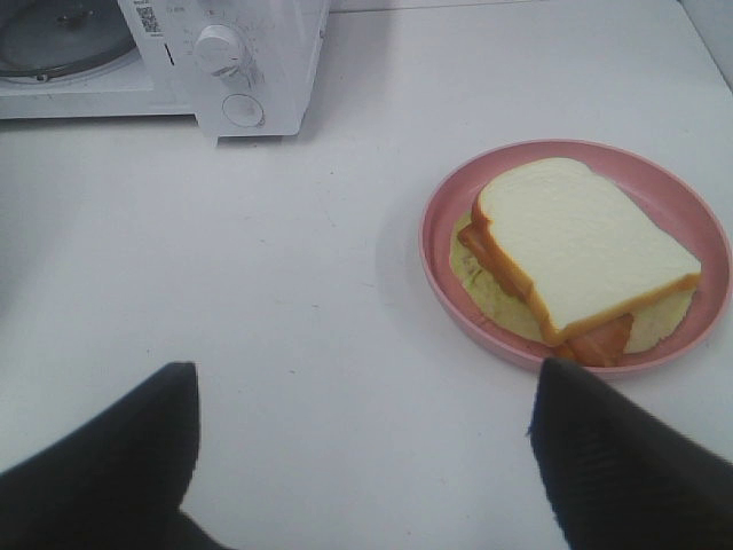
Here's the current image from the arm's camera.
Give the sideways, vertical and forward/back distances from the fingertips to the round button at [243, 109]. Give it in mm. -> Roughly 101 millimeters to the left, 11 millimeters up and 422 millimeters forward.
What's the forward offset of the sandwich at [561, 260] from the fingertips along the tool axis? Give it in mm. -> Close to 238 millimeters.
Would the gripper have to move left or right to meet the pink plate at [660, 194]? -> My answer: right.
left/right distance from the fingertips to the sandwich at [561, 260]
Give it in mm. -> Should be 130 millimeters to the right.
